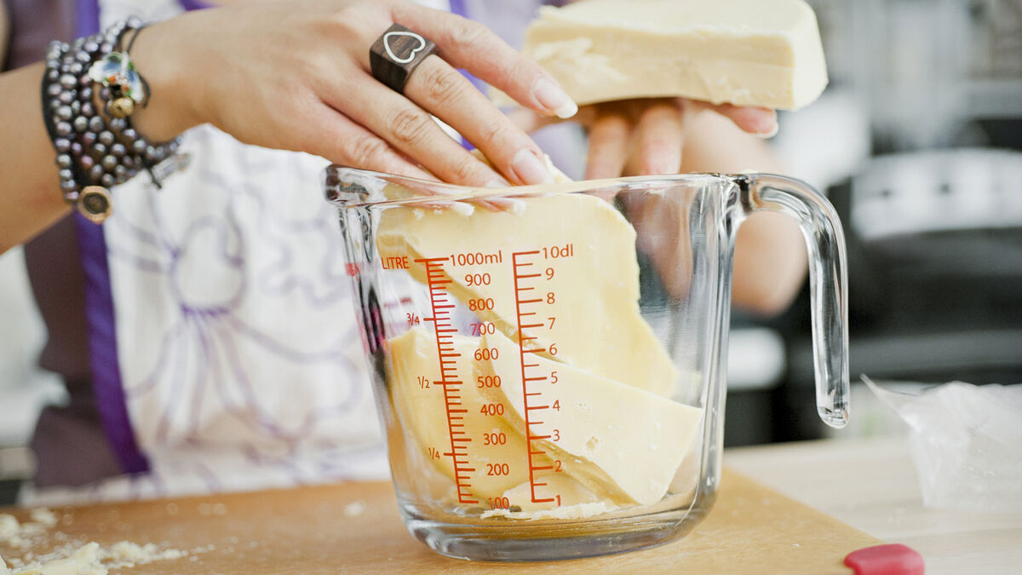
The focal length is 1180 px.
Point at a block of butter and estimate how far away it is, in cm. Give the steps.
Location: (562, 288)
Edges: (387, 209), (676, 373)
Size in the image = √((676 - 387)² + (373 - 209)²) = 332 px
True size ≈ 11.2 cm
Depth = focal length · true size / size in the image = 1180 · 11.2 / 332 = 39.8 cm
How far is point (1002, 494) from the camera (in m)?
0.48
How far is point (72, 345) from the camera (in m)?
0.70
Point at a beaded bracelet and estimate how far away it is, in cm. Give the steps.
Location: (87, 127)
Edges: (93, 35), (103, 219)
Size in the image = √((103 - 93)² + (219 - 35)²) = 184 px
True size ≈ 8.0 cm
Depth = focal length · true size / size in the image = 1180 · 8.0 / 184 = 51.3 cm
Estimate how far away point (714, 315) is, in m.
0.43
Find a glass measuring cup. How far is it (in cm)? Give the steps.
Location: (563, 350)
Edges: (375, 382), (845, 296)
Size in the image = √((845 - 375)² + (382 - 296)²) = 478 px
True size ≈ 16.5 cm
Depth = focal length · true size / size in the image = 1180 · 16.5 / 478 = 40.7 cm
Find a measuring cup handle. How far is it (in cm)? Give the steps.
Location: (819, 278)
Edges: (787, 178), (846, 422)
Size in the image = √((846 - 787)² + (422 - 178)²) = 251 px
True size ≈ 8.9 cm
Depth = focal length · true size / size in the image = 1180 · 8.9 / 251 = 41.8 cm
